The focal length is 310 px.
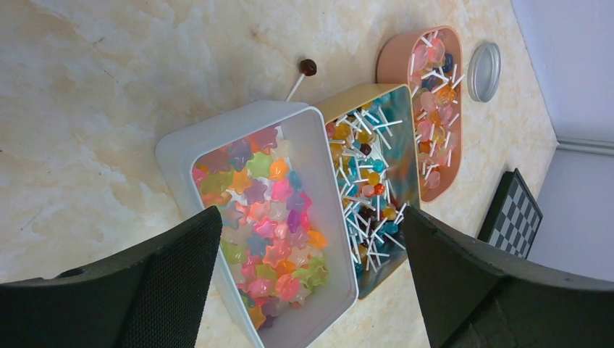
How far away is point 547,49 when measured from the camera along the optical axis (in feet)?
1.895

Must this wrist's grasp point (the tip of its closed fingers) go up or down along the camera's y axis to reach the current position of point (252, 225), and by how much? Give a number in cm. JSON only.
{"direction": "down", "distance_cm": 2.3}

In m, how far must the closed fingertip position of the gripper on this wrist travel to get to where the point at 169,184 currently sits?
0.115

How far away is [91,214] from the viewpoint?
0.634 ft

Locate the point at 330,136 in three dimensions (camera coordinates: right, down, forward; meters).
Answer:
(0.015, -0.031, 0.257)

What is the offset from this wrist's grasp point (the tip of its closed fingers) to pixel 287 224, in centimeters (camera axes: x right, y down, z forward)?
(-2.2, 2.6, 13.2)

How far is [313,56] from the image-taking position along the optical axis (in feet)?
0.893

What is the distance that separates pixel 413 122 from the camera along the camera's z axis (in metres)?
0.300

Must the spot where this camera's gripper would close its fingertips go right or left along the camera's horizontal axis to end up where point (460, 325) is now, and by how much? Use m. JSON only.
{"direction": "right", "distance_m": 0.044}

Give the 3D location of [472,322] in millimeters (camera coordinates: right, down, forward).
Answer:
(44, 41, 85)

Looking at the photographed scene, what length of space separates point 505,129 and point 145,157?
0.602 metres

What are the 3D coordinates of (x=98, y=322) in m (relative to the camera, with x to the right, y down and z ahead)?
(-0.044, 0.031, 0.064)

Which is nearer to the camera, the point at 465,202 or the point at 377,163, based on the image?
the point at 377,163

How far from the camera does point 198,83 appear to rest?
216 millimetres

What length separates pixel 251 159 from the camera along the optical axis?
0.240 metres

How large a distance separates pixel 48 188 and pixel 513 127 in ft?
2.283

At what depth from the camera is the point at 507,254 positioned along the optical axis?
0.090 meters

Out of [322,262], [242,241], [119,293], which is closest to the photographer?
[119,293]

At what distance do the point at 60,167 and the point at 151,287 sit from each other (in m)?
0.142

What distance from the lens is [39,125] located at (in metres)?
0.168

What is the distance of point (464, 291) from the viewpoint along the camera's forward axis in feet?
0.292

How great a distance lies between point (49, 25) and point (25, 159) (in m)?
0.073

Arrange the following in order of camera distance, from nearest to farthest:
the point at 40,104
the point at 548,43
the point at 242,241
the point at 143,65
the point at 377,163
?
1. the point at 40,104
2. the point at 143,65
3. the point at 242,241
4. the point at 377,163
5. the point at 548,43

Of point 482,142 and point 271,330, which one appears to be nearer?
point 271,330

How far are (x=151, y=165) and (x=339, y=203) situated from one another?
13.6 centimetres

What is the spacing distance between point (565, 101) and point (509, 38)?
0.311 metres

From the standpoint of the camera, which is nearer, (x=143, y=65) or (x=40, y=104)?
(x=40, y=104)
